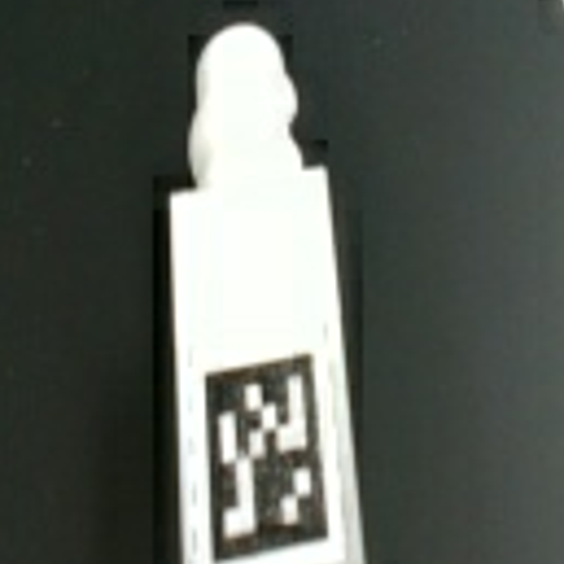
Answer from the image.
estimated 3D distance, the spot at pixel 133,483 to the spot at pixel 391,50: 9.0 centimetres.
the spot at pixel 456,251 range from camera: 16.5 centimetres.
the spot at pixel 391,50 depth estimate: 18.1 centimetres.
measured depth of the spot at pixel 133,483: 15.1 centimetres.
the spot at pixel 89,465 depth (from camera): 15.3 centimetres.
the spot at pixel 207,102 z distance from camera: 15.0 centimetres.
